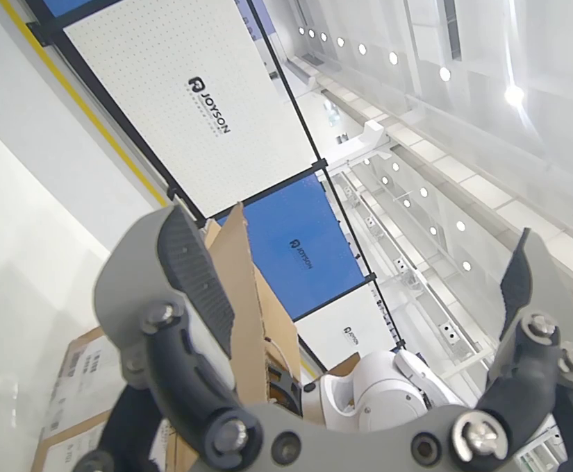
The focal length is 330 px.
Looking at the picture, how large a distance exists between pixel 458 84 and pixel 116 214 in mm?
6137

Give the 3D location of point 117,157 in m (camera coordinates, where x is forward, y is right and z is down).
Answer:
(2.258, -1.049, -0.496)

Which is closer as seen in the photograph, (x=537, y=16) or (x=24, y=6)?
(x=24, y=6)

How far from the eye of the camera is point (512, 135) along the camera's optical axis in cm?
507.5

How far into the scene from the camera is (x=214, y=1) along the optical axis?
2.01m

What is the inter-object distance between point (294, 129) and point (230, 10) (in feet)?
2.81

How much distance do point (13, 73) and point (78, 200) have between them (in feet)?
2.19

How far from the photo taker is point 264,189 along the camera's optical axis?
2.73 meters

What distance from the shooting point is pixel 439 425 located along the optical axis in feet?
0.19

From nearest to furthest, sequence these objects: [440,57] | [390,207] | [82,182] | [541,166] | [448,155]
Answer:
[82,182] < [541,166] < [440,57] < [448,155] < [390,207]

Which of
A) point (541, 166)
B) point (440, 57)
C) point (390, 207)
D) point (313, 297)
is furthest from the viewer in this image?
point (390, 207)

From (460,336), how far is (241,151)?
19.721 feet

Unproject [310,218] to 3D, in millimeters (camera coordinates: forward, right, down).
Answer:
(2954, 215, -150)

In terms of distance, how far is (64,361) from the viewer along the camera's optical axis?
0.41 metres

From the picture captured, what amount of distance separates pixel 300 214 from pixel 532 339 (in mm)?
2852

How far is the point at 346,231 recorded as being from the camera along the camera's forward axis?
3.13m

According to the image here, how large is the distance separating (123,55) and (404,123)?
6868mm

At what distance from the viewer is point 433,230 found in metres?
7.48

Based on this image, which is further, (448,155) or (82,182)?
(448,155)

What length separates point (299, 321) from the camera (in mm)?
3651

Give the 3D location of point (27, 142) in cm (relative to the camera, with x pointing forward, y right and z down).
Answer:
(160.7, -112.4, -40.8)

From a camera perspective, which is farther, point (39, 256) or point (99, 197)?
point (99, 197)

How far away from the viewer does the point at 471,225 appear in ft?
20.45
